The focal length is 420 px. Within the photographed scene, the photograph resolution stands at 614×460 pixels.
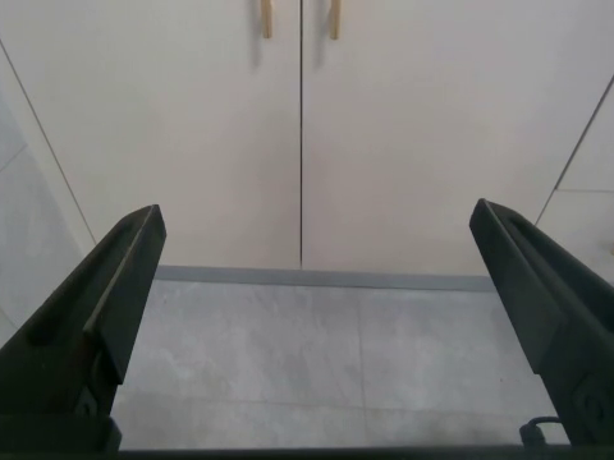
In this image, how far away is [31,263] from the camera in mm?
625

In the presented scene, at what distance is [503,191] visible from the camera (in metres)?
0.682

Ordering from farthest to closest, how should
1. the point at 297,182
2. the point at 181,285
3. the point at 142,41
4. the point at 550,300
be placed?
the point at 181,285 > the point at 297,182 > the point at 142,41 > the point at 550,300

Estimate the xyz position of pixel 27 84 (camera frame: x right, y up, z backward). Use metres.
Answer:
(-0.383, 0.199, -0.543)

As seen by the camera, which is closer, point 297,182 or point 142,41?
point 142,41

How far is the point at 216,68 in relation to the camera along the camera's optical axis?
533 mm

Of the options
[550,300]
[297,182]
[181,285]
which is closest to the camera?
[550,300]

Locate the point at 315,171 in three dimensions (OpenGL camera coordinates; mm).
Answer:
(11, 92, -655)

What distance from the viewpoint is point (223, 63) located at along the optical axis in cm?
52.8

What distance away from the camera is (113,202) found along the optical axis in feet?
2.291

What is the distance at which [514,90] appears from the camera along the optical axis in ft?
1.828

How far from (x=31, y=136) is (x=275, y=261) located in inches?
18.11

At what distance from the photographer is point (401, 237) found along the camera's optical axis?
0.766 m

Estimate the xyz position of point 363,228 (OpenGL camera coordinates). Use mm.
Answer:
(100, 4, -750)

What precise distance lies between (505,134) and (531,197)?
146 mm

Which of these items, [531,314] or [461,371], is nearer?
[531,314]

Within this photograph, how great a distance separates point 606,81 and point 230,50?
48.8 centimetres

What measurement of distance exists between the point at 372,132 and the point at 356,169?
0.227 ft

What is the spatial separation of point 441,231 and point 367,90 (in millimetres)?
318

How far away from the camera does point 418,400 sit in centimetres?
76.6

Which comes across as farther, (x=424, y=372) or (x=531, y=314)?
(x=424, y=372)

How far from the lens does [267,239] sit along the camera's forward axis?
2.521 ft

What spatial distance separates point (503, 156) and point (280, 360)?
0.539 meters
